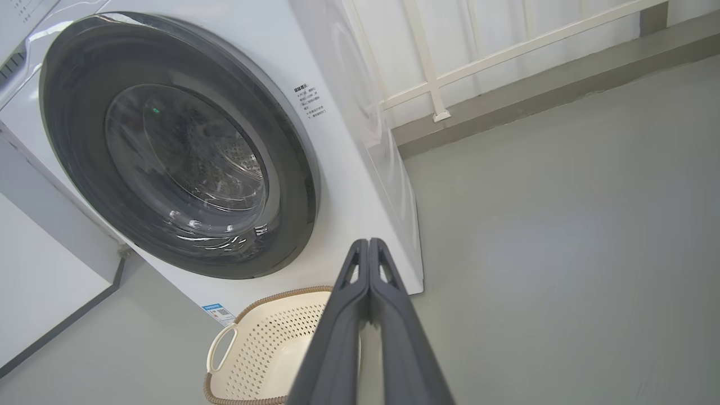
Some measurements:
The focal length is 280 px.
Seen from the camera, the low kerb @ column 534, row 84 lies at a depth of 110.5 centimetres.
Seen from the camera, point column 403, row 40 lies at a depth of 106.2 centimetres.
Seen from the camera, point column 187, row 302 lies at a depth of 100.1 centimetres.
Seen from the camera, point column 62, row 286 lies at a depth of 128.7 centimetres.
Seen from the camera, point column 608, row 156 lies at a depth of 71.0 centimetres.
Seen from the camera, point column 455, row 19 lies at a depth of 101.9 centimetres.
